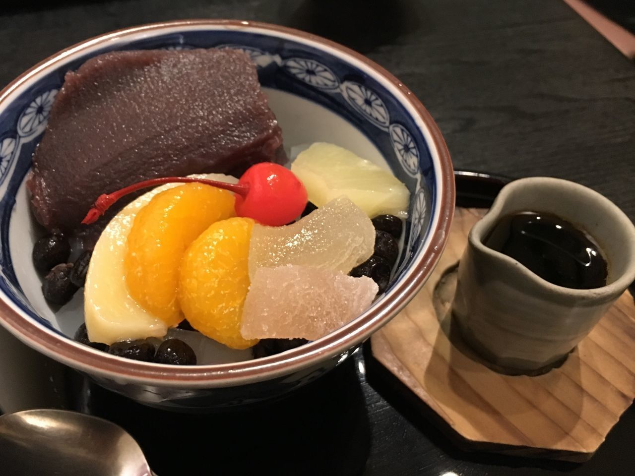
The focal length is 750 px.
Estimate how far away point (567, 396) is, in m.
0.207
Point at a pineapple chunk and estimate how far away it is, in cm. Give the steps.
Pixel: (349, 180)
Endpoints: (296, 158), (408, 203)
Span in the image = sqrt((408 - 296)^2 + (203 - 158)^2) = 121 px
True span ≈ 3.4 cm
Depth = focal length * true span / span in the image = 750 * 3.4 / 121 = 21.1 cm
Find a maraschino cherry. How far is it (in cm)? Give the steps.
Pixel: (251, 194)
Endpoints: (97, 198), (305, 192)
Span in the image = sqrt((305 - 97)^2 + (198 - 192)^2) = 208 px
True span ≈ 5.6 cm
Depth = focal length * true span / span in the image = 750 * 5.6 / 208 = 20.2 cm
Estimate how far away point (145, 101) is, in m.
0.218
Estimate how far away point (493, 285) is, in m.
0.198
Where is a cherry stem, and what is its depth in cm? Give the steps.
Pixel: (154, 182)
Endpoints: (88, 210), (247, 185)
Span in the image = sqrt((247 - 88)^2 + (210 - 185)^2) = 161 px
True span ≈ 4.2 cm
Depth = focal length * true span / span in the image = 750 * 4.2 / 161 = 19.6 cm
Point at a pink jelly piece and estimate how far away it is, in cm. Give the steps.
Pixel: (303, 301)
Endpoints: (243, 310), (376, 291)
Span in the image = sqrt((376 - 243)^2 + (310 - 291)^2) = 134 px
True span ≈ 3.1 cm
Depth = focal length * true span / span in the image = 750 * 3.1 / 134 = 17.4 cm
